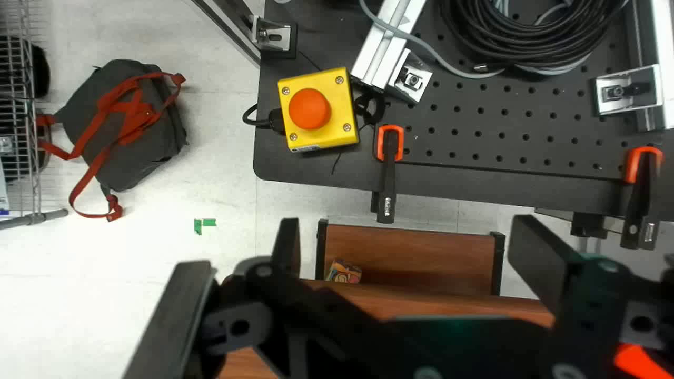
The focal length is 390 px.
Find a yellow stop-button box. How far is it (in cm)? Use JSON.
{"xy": [318, 110], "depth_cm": 38.6}
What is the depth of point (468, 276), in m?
1.121
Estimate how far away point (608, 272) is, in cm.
11.3
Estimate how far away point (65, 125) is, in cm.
119.4
